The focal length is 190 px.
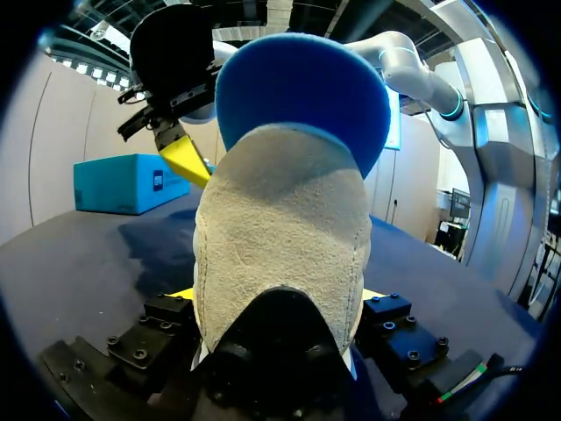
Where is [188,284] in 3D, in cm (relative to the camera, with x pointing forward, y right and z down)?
(15.7, -8.8, 6.8)

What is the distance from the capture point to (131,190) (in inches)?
12.53

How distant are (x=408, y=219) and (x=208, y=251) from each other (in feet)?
9.336

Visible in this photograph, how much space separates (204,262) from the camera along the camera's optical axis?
66 millimetres

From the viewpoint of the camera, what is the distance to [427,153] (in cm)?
195.0

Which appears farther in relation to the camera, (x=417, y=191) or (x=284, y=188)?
(x=417, y=191)

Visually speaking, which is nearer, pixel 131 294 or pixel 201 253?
pixel 201 253

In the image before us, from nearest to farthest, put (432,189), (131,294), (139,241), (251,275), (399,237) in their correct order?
1. (251,275)
2. (131,294)
3. (139,241)
4. (399,237)
5. (432,189)

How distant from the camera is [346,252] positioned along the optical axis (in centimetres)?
6.7

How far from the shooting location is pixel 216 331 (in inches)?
2.38

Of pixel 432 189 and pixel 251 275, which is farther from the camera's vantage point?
pixel 432 189

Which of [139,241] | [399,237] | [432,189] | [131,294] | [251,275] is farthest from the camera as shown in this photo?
[432,189]

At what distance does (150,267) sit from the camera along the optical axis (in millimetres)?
167

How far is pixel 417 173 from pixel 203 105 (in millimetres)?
2831

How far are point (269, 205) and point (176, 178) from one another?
1.945 feet

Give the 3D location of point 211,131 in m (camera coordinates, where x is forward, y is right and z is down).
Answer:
(2.238, -0.918, -1.143)

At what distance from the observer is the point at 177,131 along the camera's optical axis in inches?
4.05

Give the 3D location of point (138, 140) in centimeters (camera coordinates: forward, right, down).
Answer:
(180.2, -188.1, -98.9)

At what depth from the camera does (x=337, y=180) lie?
6.8 centimetres

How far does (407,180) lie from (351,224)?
8.874 feet

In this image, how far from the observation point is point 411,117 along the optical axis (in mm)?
1843

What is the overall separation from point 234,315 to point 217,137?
2578mm

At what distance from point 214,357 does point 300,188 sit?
68 mm
